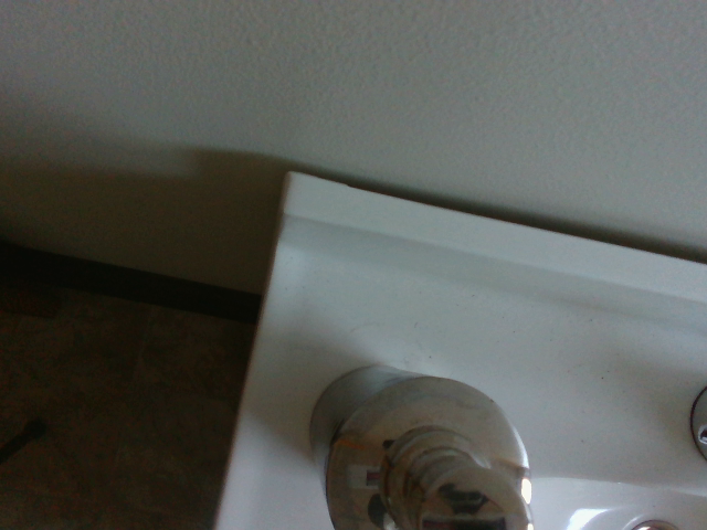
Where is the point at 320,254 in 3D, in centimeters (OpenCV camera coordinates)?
(-1.8, -0.2, 34.8)

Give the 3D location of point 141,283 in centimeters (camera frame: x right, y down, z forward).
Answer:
(-35.0, 4.0, 110.6)

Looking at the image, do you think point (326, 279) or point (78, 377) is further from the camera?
point (78, 377)

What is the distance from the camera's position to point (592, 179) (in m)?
0.250

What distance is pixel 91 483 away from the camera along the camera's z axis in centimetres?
109.5

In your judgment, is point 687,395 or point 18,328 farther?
point 18,328

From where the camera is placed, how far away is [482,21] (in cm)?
15.8

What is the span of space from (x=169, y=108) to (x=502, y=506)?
18.8cm

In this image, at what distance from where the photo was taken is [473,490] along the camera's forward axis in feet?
0.488

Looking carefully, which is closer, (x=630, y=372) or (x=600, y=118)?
(x=600, y=118)

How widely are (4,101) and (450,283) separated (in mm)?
226

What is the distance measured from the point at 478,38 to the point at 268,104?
91 millimetres

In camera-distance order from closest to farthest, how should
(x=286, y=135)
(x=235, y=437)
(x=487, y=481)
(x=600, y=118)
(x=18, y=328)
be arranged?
(x=487, y=481) → (x=600, y=118) → (x=286, y=135) → (x=235, y=437) → (x=18, y=328)

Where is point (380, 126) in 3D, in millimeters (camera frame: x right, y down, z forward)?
(9, -47, 235)

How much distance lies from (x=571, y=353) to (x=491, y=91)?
20.8 cm

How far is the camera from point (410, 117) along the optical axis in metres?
0.223

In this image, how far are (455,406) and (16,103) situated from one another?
0.224 m

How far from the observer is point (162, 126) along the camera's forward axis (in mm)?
281

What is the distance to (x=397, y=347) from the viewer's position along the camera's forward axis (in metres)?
0.348

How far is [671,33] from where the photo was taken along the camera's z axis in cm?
14.9

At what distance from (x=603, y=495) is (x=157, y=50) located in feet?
1.001

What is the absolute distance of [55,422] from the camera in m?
1.101

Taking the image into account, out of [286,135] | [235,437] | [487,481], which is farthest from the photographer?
[235,437]
